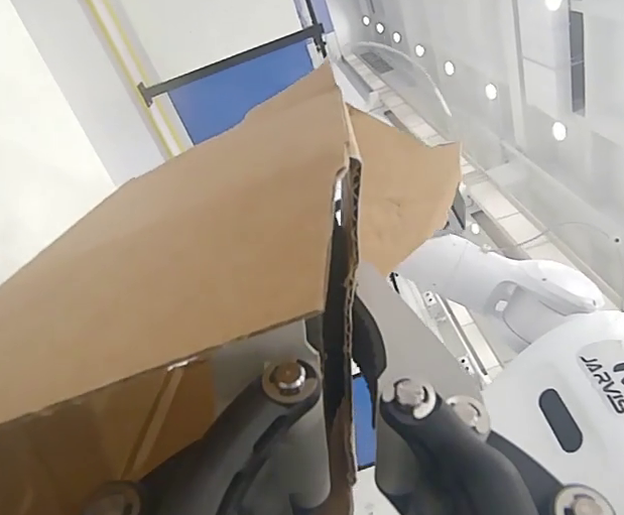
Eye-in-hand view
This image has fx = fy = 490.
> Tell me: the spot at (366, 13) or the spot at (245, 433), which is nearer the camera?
The spot at (245, 433)
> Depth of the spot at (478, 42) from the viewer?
Roughly 6.65 m
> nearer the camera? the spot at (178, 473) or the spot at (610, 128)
The spot at (178, 473)
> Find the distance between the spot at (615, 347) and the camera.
Roughly 0.44 m
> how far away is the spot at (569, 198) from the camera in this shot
Roughly 5.99 m
